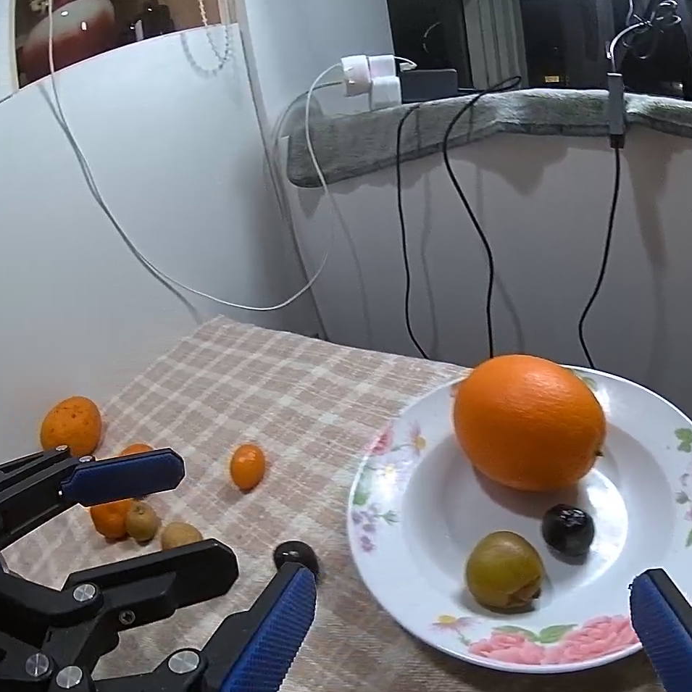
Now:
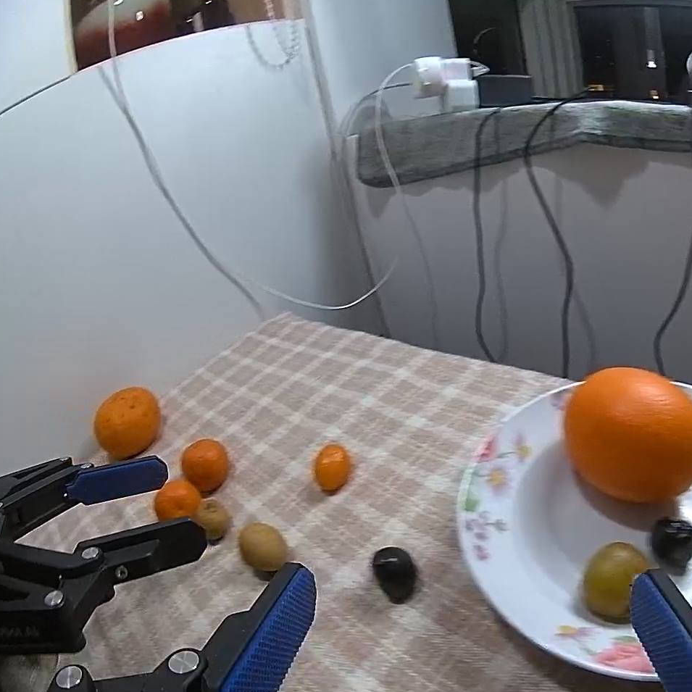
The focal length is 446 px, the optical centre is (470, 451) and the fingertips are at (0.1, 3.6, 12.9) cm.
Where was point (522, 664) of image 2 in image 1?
[413, 654]
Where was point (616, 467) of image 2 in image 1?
[502, 455]
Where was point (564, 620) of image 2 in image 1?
[445, 610]
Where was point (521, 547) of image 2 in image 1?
[411, 538]
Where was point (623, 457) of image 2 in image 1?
[508, 445]
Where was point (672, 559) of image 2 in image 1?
[566, 548]
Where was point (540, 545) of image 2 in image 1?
[432, 535]
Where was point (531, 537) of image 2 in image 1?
[423, 527]
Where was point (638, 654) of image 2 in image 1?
[517, 645]
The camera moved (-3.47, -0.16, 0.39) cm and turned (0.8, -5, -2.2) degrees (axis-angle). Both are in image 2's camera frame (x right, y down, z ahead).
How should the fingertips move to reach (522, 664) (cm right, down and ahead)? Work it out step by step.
Match in image 1: (413, 654)
Lens distortion: too large to triangulate
Estimated depth ~ 17.6 cm
Right of the camera ~ 2.2 cm
Down from the camera ~ 9.2 cm
Offset = (right, down, depth) - fingertips = (2.2, 9.2, 17.6) - (0.1, 3.6, 12.9) = (2.1, 5.6, 4.7) cm
Between the fingers? no
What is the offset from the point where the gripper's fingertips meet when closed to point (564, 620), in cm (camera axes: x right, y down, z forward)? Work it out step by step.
Match in image 1: (445, 610)
Lens distortion: too large to triangulate
Estimated depth ~ 16.5 cm
Right of the camera ~ 3.7 cm
Down from the camera ~ 6.7 cm
Offset = (right, down, depth) - fingertips = (3.7, 6.7, 16.5) - (0.1, 3.6, 12.9) = (3.6, 3.1, 3.6) cm
Between the fingers? no
